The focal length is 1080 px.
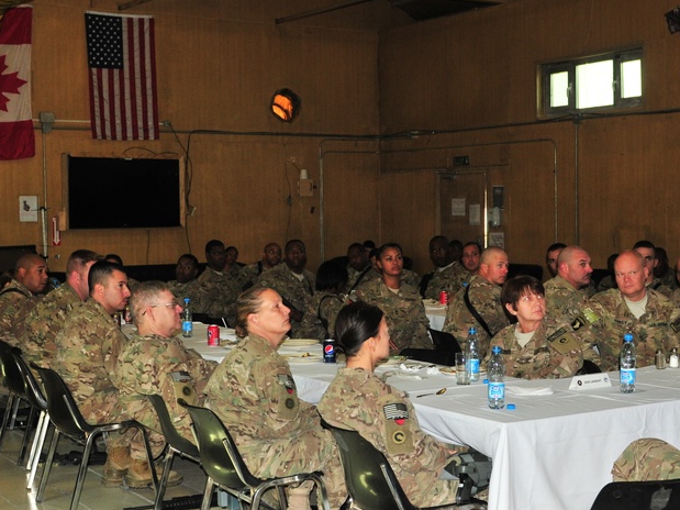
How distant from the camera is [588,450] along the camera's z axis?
14.5 ft

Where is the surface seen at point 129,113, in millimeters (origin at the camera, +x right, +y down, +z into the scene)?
(-2961, -1980, 15185)

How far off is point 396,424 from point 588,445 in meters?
0.84

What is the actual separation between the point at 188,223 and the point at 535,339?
35.4ft

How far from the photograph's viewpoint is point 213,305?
1222 cm

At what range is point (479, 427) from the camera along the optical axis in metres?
4.32

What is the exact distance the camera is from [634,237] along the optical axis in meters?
13.2

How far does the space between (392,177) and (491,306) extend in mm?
9725

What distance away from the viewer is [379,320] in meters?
4.45

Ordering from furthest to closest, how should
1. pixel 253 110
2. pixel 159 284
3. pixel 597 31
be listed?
pixel 253 110 > pixel 597 31 > pixel 159 284

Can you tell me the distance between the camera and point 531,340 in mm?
5608

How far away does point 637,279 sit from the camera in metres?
6.46

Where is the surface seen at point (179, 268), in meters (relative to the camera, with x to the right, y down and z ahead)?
(-1.92, 0.16, 12.88)

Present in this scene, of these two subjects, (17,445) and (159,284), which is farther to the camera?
(17,445)

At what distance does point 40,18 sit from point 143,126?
1.99m

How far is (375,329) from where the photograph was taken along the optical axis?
4.42 meters

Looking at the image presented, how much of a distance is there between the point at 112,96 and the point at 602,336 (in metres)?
10.1

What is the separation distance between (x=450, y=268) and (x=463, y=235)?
137 inches

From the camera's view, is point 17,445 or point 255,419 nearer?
point 255,419

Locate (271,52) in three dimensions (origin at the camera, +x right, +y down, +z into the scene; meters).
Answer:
(-1.04, -3.10, 16.58)

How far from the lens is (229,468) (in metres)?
4.76

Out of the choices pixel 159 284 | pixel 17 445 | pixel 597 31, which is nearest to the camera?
pixel 159 284
